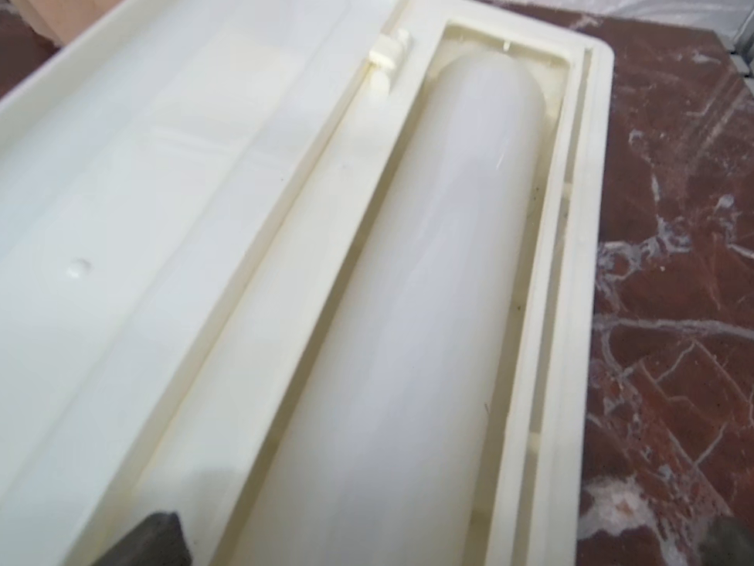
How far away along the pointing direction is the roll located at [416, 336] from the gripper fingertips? Around 4.6cm to go.
